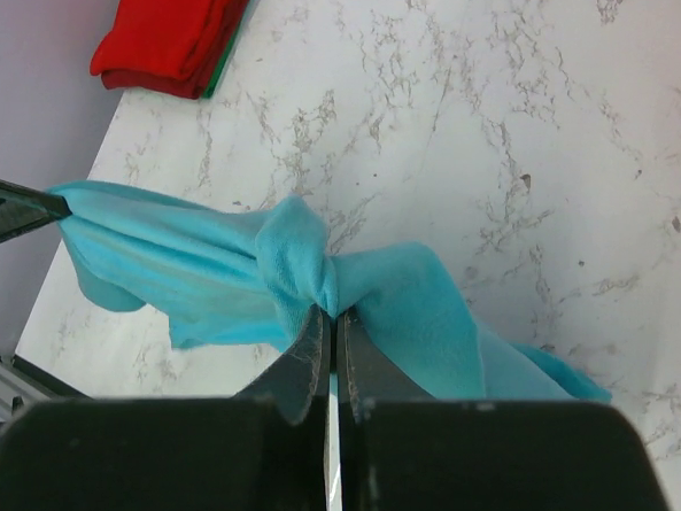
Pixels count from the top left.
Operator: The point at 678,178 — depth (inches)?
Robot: Roughly 15 in.
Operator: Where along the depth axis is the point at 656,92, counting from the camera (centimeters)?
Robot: Roughly 41 cm.
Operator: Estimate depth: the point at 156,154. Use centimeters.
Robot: Roughly 70 cm.
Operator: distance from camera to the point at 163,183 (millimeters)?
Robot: Roughly 672 mm.
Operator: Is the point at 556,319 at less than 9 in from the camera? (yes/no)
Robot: No.
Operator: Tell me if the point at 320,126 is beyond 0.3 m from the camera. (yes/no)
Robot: Yes.
